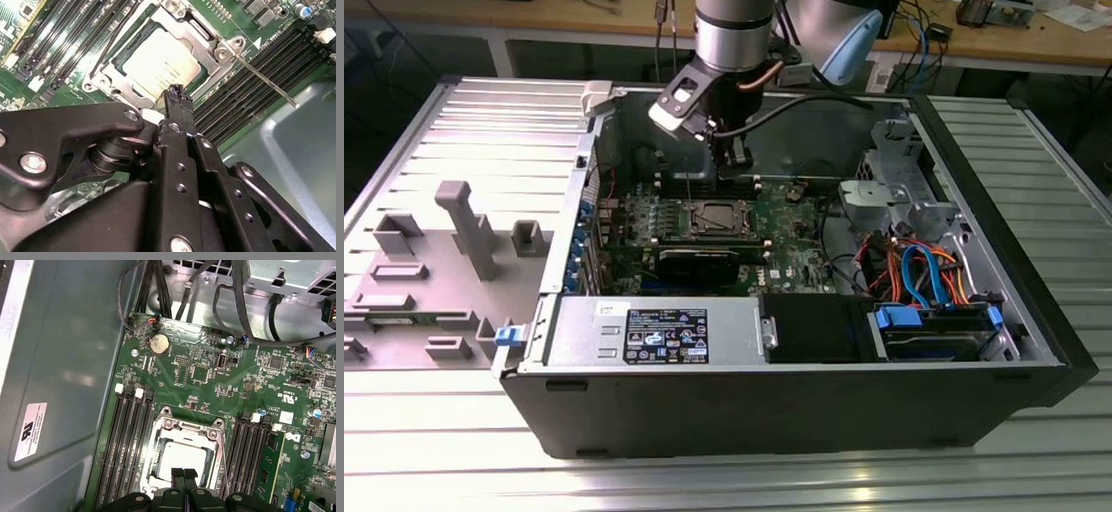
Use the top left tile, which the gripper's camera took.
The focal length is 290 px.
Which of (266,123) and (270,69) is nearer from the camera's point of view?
(270,69)

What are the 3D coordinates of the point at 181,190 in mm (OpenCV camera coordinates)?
(4, 19, 86)

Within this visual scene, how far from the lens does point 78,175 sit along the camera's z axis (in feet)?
0.35

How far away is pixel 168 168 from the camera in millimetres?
91

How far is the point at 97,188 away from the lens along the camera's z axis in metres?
0.26

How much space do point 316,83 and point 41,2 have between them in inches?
7.78

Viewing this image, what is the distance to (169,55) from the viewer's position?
192mm

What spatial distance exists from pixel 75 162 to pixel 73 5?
0.387 feet

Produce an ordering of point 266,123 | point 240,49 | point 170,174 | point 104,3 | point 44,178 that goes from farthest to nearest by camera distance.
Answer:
1. point 266,123
2. point 240,49
3. point 104,3
4. point 170,174
5. point 44,178

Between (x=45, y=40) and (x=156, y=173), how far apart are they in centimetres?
14.0

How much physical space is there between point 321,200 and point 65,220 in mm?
149

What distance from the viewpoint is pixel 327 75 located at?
0.696ft

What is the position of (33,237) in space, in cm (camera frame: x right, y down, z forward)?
(-2.8, 2.3, 5.9)

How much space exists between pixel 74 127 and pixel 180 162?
3.7cm

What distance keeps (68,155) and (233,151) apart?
0.549 ft

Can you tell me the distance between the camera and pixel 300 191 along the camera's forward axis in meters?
0.18

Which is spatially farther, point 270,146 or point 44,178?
point 270,146

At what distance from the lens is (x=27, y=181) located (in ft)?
0.21

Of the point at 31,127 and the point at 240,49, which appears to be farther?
the point at 240,49

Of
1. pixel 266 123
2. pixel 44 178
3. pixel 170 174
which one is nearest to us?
pixel 44 178

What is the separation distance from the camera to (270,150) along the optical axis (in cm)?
21.3

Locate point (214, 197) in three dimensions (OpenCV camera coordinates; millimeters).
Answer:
(15, 23, 96)

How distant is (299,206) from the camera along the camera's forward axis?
170 mm
